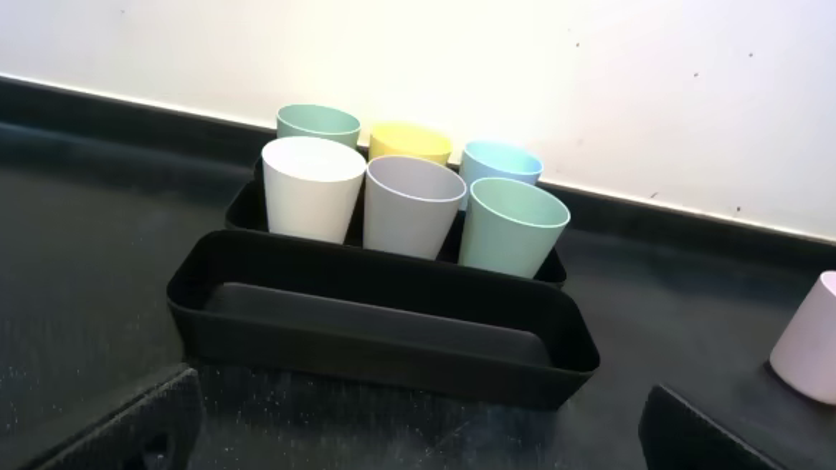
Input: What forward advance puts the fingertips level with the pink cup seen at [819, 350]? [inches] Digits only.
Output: 8.9
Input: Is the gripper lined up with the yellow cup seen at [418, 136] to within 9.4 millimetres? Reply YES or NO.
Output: NO
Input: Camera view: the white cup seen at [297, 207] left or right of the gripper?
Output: left
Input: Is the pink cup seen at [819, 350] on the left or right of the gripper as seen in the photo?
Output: right
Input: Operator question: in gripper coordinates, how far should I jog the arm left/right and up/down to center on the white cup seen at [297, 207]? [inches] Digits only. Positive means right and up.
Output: [-3.4, -1.6]
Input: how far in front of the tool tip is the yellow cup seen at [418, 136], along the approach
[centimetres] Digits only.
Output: 38.9
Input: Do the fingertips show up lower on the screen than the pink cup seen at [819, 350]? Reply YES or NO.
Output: YES
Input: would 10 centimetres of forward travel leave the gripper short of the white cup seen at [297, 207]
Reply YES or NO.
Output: YES
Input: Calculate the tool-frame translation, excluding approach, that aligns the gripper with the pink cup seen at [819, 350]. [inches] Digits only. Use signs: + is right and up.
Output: [11.8, -5.5]
